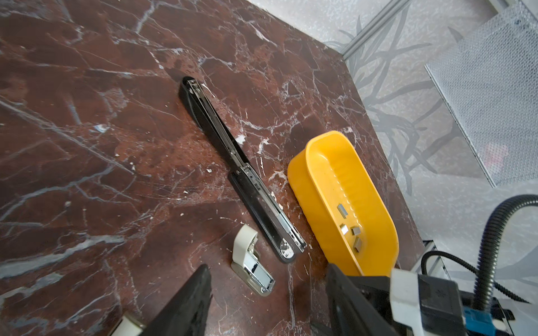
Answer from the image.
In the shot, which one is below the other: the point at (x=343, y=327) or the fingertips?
the point at (x=343, y=327)

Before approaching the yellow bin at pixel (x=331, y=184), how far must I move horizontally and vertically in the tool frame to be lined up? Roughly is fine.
right: 14 cm, down: 13 cm

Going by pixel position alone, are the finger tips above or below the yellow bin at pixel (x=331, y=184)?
below

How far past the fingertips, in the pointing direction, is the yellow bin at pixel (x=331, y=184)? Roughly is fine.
28 cm

